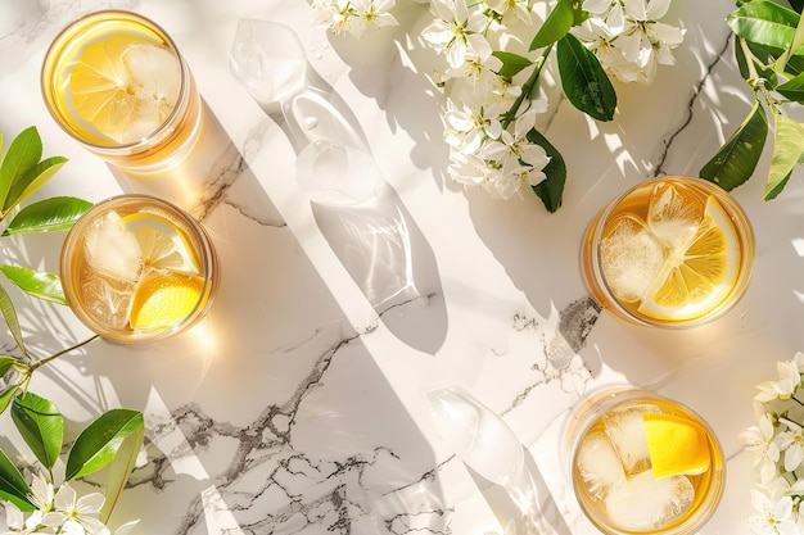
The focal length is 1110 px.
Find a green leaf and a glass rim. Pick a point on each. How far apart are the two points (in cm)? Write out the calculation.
Green leaf: at (121, 470), depth ~ 56.2 cm
Glass rim: at (202, 253), depth ~ 54.9 cm
Difference in the image plane ~ 11.8 cm
Depth difference = 56.2 - 54.9 = 1.3 cm
Straight-line distance = sqrt(difference in the image plane**2 + depth difference**2) = sqrt(11.8**2 + 1.3**2) = 11.9 cm
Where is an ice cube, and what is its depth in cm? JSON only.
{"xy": [150, 87], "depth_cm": 55.5}
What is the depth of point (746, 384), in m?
0.585
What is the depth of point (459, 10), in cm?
51.9
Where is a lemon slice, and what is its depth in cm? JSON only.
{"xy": [696, 270], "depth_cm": 55.2}
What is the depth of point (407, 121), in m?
0.579
